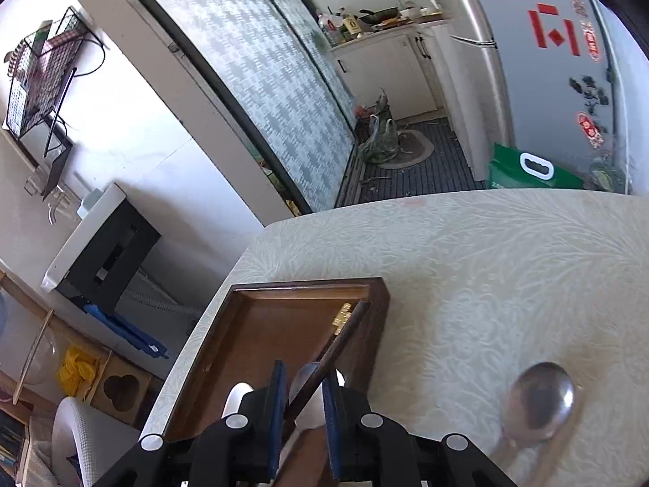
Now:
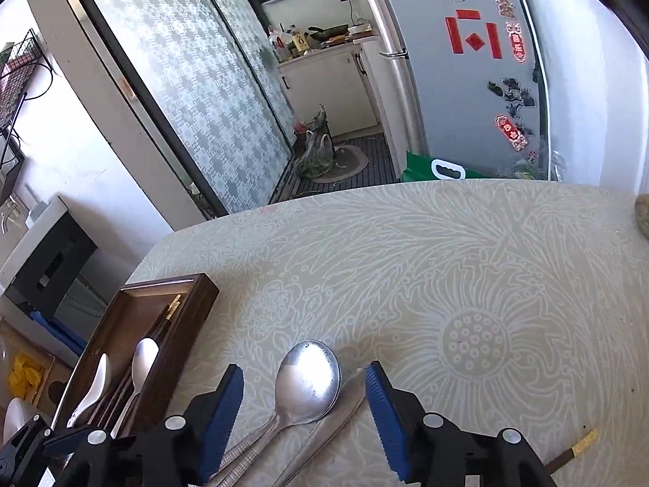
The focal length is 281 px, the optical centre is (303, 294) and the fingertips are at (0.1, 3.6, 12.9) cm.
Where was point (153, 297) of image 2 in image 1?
[289, 301]
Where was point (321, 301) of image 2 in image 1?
[523, 315]
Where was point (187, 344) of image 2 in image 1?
[368, 363]
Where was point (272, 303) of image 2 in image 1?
[470, 316]
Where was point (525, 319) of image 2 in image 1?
out of view
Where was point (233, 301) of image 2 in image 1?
[416, 310]
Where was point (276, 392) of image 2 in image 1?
[501, 418]
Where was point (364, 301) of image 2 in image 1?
[562, 316]
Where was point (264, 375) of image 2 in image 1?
[483, 399]
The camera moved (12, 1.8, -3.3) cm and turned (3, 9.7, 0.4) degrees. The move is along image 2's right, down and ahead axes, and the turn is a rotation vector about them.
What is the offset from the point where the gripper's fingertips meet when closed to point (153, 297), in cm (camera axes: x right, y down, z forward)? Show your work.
Same point in image 1: (289, 301)
Lens distortion: too large to triangulate
Depth by eye ≈ 30.4 cm
Right of the camera ≈ -18.0 cm
Down from the camera ≈ 0.3 cm
From the fingertips = (right, down, depth) - fingertips = (-18.0, 0.3, 30.4) - (0.1, 3.6, 12.9) = (-18.1, -3.3, 17.5) cm
Would the fingertips close on that exact spot? no
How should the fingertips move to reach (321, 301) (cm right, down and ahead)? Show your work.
Same point in image 1: (523, 315)
Lens distortion: too large to triangulate
Depth by eye ≈ 21.8 cm
Right of the camera = (x - centre x) · depth / focal length = (321 - 303) · 21.8 / 281 = 1.4 cm
Down from the camera = (y - centre y) · depth / focal length = (301 - 294) · 21.8 / 281 = 0.5 cm
From the fingertips = (right, down, depth) - fingertips = (1.4, 0.5, 21.8) - (0.1, 3.6, 12.9) = (1.3, -3.1, 8.9) cm
Would the fingertips close on that exact spot? no
